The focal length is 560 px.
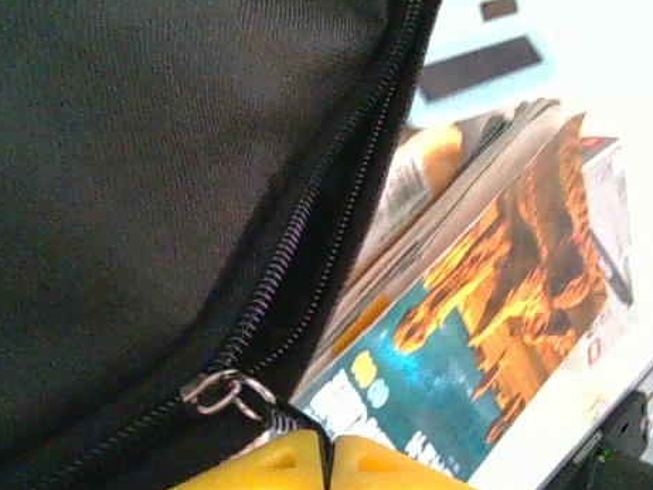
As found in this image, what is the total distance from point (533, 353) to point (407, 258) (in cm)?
13.9

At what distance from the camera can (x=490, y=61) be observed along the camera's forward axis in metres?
0.28

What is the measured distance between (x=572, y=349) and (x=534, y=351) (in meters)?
0.06

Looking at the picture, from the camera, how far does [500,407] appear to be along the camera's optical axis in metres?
0.33

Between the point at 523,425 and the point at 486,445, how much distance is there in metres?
0.10

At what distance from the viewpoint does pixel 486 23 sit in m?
0.29

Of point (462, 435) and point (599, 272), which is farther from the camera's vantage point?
point (599, 272)

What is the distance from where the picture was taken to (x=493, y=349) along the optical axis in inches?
12.24

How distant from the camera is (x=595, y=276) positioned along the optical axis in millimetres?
355

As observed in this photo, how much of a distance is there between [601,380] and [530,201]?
270mm

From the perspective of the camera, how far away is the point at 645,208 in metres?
0.49

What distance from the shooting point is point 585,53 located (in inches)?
15.72

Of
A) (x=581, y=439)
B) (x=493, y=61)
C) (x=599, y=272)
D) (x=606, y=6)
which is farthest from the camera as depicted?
(x=581, y=439)

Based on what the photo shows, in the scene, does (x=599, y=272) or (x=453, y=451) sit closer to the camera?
(x=453, y=451)

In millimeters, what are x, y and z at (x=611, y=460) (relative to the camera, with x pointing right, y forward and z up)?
(240, 461, -182)

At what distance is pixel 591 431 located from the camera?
48.0 cm

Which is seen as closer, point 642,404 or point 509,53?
point 509,53

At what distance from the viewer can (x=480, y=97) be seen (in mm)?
272

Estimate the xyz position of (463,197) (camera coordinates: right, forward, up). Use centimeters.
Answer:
(6.4, 26.1, 2.2)

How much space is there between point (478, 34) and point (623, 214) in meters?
0.19

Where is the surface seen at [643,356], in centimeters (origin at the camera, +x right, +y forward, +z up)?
(30.5, 53.0, -10.7)

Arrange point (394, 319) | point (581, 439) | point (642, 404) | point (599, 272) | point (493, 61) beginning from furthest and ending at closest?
point (642, 404)
point (581, 439)
point (599, 272)
point (493, 61)
point (394, 319)

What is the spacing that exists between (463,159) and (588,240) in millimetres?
116
